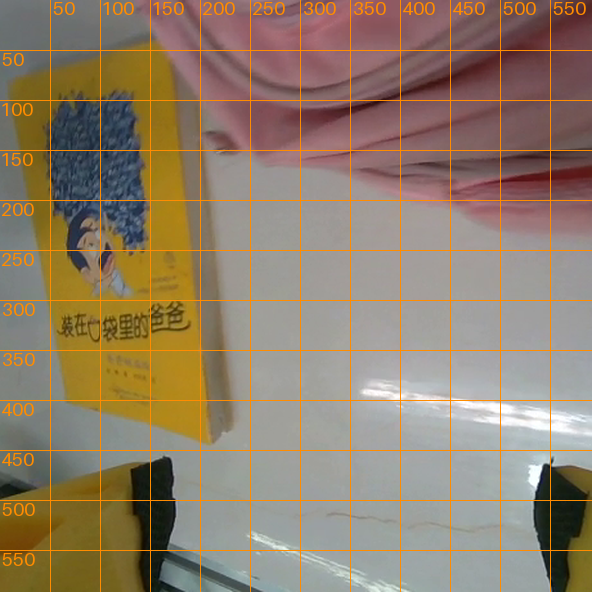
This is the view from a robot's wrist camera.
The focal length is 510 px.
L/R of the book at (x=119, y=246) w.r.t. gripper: Left
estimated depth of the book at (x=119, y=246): 28.4 cm
